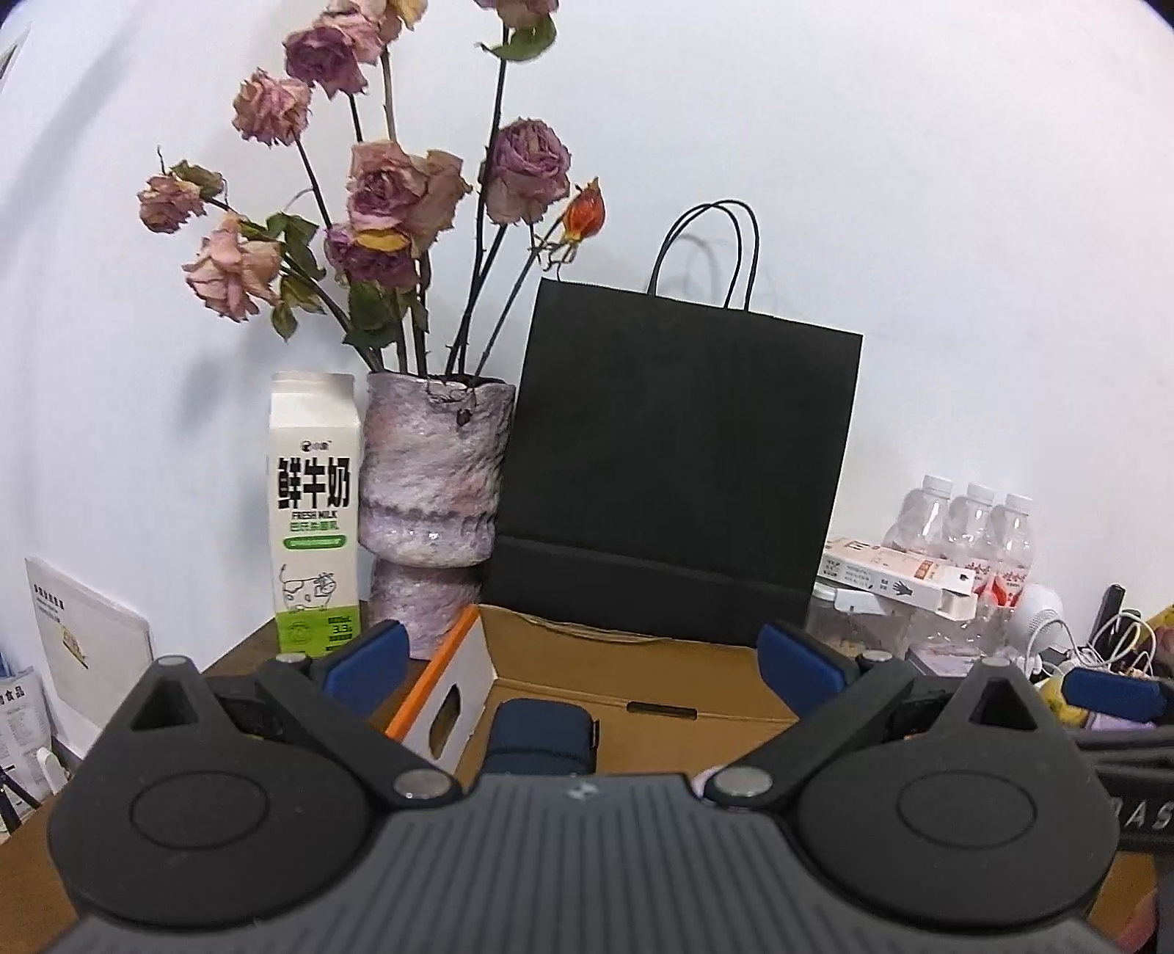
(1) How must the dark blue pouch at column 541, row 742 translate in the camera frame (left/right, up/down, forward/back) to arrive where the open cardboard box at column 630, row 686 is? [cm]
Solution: Right by 6.5 cm, up by 0.2 cm, forward by 9.9 cm.
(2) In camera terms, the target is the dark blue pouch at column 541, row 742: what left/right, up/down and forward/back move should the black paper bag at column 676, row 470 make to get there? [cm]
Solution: Left by 9.6 cm, down by 17.6 cm, back by 7.9 cm.
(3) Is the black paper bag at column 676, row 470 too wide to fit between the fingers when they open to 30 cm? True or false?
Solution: False.
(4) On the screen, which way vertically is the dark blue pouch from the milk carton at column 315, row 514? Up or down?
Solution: Down.
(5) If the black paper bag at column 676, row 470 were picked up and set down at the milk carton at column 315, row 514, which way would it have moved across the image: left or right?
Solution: Left.
